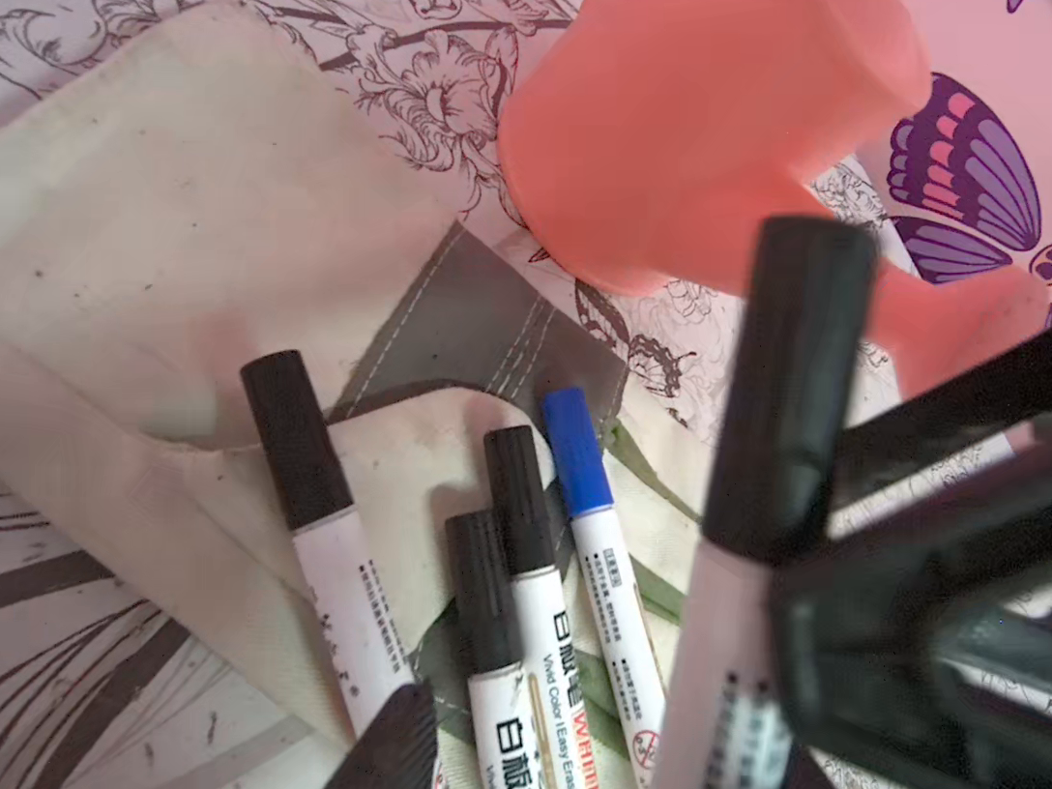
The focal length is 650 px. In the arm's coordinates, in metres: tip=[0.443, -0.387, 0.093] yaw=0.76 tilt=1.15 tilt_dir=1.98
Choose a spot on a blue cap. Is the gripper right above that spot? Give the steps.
Blue cap: pixel (569, 416)
Going straight down, the gripper lands at: (574, 729)
Error right in the image: about 0.039 m
Error up in the image: about 0.082 m
Image right, in the arm's axes = (cos(yaw), sin(yaw)) = (cos(0.76), sin(0.76)) = (0.725, 0.689)
Image up, in the arm's axes = (-sin(yaw), cos(yaw)) = (-0.689, 0.725)
Move = error right * image right + error up * image up = 0.039 * (0.725, 0.689) + 0.082 * (-0.689, 0.725) = (-0.028, 0.086) m
New position = tip + move = (0.443, -0.387) + (-0.028, 0.086) = (0.415, -0.301) m
Length of the move = sqrt((-0.028)^2 + 0.086^2) = 0.090 m
Lined up (within 0.02 m)? 0.090 >= 0.02, so no
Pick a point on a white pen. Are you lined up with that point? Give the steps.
White pen: pixel (368, 653)
Going straight down, the gripper lands at: (574, 729)
Error right in the image: about -0.010 m
Error up in the image: about 0.017 m
Image right, in the arm's axes = (cos(yaw), sin(yaw)) = (cos(0.76), sin(0.76)) = (0.725, 0.689)
Image up, in the arm's axes = (-sin(yaw), cos(yaw)) = (-0.689, 0.725)
Move = error right * image right + error up * image up = -0.010 * (0.725, 0.689) + 0.017 * (-0.689, 0.725) = (-0.019, 0.005) m
New position = tip + move = (0.443, -0.387) + (-0.019, 0.005) = (0.424, -0.382) m
Length of the move = sqrt((-0.019)^2 + 0.005^2) = 0.01965 m
Lined up (within 0.02 m)? 0.01965 < 0.02, so yes
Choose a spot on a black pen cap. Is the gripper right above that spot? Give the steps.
Black pen cap: pixel (787, 435)
Going straight down, the gripper lands at: (574, 729)
Error right in the image: about -0.014 m, after correcting for the viewing angle (in raw pixels, the point is right of the landing spot)
Error up in the image: about 0.020 m
Image right, in the arm's axes = (cos(yaw), sin(yaw)) = (cos(0.76), sin(0.76)) = (0.725, 0.689)
Image up, in the arm's axes = (-sin(yaw), cos(yaw)) = (-0.689, 0.725)
Move = error right * image right + error up * image up = -0.014 * (0.725, 0.689) + 0.020 * (-0.689, 0.725) = (-0.024, 0.005) m
New position = tip + move = (0.443, -0.387) + (-0.024, 0.005) = (0.419, -0.382) m
Length of the move = sqrt((-0.024)^2 + 0.005^2) = 0.025 m
Lined up (within 0.02 m)? 0.025 >= 0.02, so no
